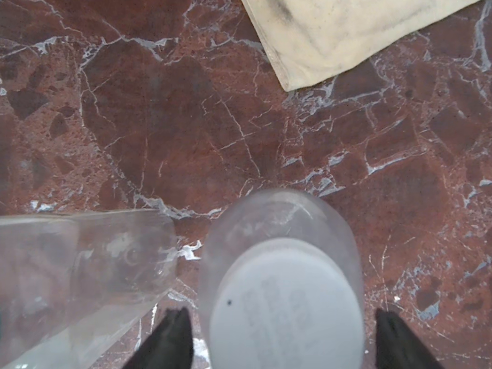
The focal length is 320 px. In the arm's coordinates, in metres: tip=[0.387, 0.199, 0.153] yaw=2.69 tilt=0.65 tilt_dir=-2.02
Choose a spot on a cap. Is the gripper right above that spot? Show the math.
Cap: pixel (285, 346)
Where the gripper would land: (282, 324)
Offset right in the picture ≈ 0.001 m
Offset up in the picture ≈ 0.000 m
Picture right, in the arm's axes = (cos(yaw), sin(yaw)) = (cos(2.69), sin(2.69)) = (-0.900, 0.436)
Picture up, in the arm's axes = (-sin(yaw), cos(yaw)) = (-0.436, -0.900)
Move = offset right * picture right + offset up * picture up = 0.001 * (-0.900, 0.436) + 0.000 * (-0.436, -0.900) = (-0.001, 0.000) m
Goal = tip + move = (0.387, 0.199) + (-0.001, 0.000) = (0.386, 0.199) m
Length of the move = sqrt((-0.001)^2 + 0.000^2) = 0.001 m
Lined up (within 0.02 m)? 0.001 < 0.02, so yes
